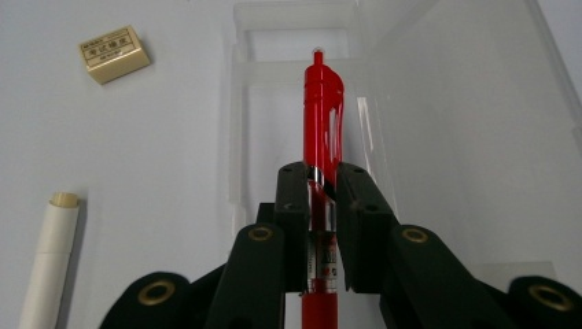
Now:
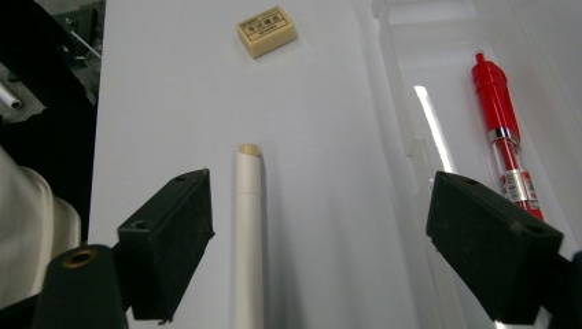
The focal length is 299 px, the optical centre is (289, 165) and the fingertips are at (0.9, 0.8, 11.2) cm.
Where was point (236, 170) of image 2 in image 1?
[42, 225]
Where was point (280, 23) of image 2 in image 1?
[127, 48]
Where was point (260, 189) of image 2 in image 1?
[69, 245]
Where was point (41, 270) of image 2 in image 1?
out of view
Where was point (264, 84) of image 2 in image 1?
[106, 116]
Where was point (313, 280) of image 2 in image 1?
out of view
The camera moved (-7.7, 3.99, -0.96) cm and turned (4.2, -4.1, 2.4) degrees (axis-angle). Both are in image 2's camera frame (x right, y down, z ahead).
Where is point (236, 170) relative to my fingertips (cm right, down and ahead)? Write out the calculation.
In image 1: (42, 225)
Lens distortion: small
With the camera's turn undone = (42, 225) rotated by (-4.2, 4.1, -2.4) degrees = (75, 254)
Disparity in x = 75 − 236 = -161 px
Pixels from centre = 75 − 289 = -214 px
Depth = (focal length × move right − pixels from centre × move ahead) / disparity = (299 × (-7.7) − (-214) × (-0.96)) / (-161) = (-2302.3 − 205.44) / (-161) = -2507.74 / (-161) = 15.6 cm
Right of the camera = (x − centre x) × depth / focal length = (236 − 289) × 15.6 / 299 = -2.8 cm
Down from the camera = (y − centre y) × depth / focal length = (170 − 165) × 15.6 / 299 = 0.3 cm
From the fingertips = (right, down, depth) − fingertips = (-2.8, 0.3, 15.6) − (0.9, 0.8, 11.2) = (-3.7, -0.5, 4.4) cm
Would closing now pinch that exact spot? no
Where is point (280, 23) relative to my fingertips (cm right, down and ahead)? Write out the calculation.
In image 1: (127, 48)
Lens distortion: small
With the camera's turn undone = (127, 48) rotated by (-4.2, 4.1, -2.4) degrees = (153, 82)
Disparity in x = 153 − 280 = -127 px
Pixels from centre = 153 − 289 = -136 px
Depth = (focal length × move right − pixels from centre × move ahead) / disparity = (299 × (-7.7) − (-136) × (-0.96)) / (-127) = (-2302.3 − 130.56) / (-127) = -2432.86 / (-127) = 19.2 cm
Right of the camera = (x − centre x) × depth / focal length = (280 − 289) × 19.2 / 299 = -0.6 cm
Down from the camera = (y − centre y) × depth / focal length = (23 − 165) × 19.2 / 299 = -9.1 cm
From the fingertips = (right, down, depth) − fingertips = (-0.6, -9.1, 19.2) − (0.9, 0.8, 11.2) = (-1.5, -9.9, 8.0) cm
Would closing now pinch that exact spot? no
